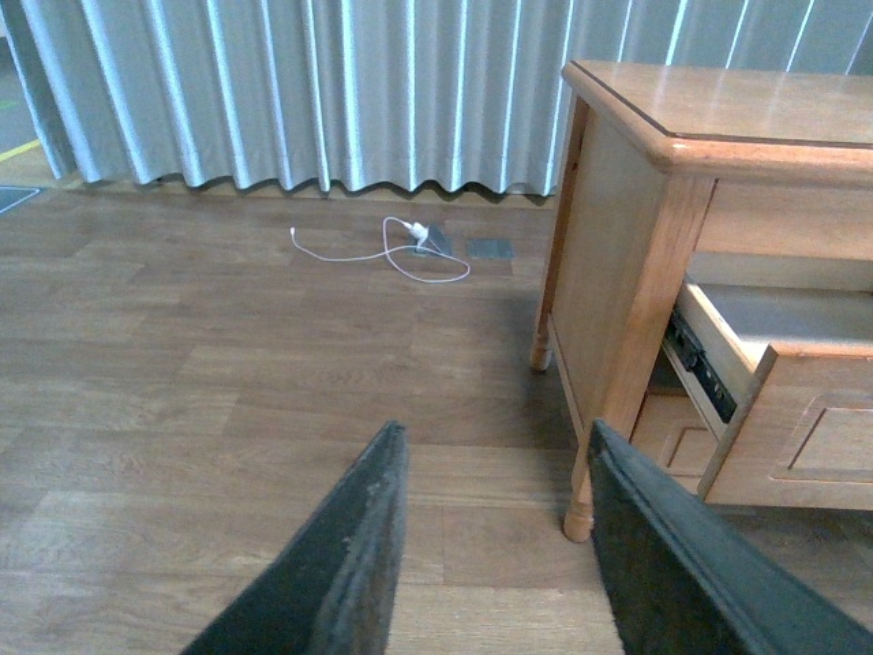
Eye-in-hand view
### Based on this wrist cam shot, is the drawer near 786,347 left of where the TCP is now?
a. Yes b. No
b.

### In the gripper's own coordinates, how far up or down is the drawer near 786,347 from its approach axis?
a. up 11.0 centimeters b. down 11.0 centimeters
b.

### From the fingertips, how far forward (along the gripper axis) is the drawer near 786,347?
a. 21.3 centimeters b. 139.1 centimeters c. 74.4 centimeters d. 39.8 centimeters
a.

